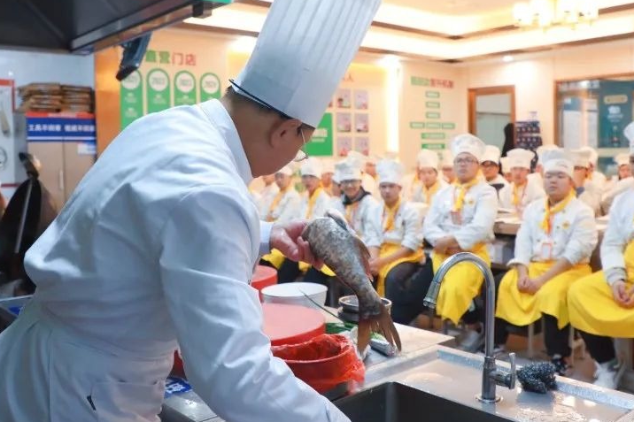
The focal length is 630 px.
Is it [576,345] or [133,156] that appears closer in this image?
[133,156]

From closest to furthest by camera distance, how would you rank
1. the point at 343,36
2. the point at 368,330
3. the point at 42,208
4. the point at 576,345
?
the point at 343,36, the point at 368,330, the point at 42,208, the point at 576,345

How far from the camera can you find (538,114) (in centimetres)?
986

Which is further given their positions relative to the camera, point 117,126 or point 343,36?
point 117,126

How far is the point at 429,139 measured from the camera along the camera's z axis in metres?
10.5

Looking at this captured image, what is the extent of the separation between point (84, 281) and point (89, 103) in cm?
620

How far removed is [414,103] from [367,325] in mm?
9030

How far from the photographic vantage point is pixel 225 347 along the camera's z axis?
0.92 meters

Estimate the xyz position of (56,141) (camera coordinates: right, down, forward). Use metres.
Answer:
(-2.63, -0.71, 6.46)

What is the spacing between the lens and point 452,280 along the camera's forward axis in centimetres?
420

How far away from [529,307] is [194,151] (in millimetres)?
3325

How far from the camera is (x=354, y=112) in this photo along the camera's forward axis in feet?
31.4

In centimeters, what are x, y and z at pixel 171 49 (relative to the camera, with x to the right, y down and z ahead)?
(-179, -200, 774)

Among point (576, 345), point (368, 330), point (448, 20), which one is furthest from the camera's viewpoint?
point (448, 20)

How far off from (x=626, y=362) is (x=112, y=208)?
337 cm

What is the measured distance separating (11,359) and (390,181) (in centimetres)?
401

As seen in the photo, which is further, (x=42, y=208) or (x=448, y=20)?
(x=448, y=20)

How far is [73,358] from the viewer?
119 cm

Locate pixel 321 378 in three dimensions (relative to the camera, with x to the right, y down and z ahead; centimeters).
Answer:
(1, 37, 142)

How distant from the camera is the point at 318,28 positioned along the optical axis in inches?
47.3

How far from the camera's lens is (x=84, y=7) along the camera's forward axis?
2612mm

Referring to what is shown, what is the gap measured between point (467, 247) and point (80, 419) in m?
3.63

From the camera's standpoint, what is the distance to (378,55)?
371 inches
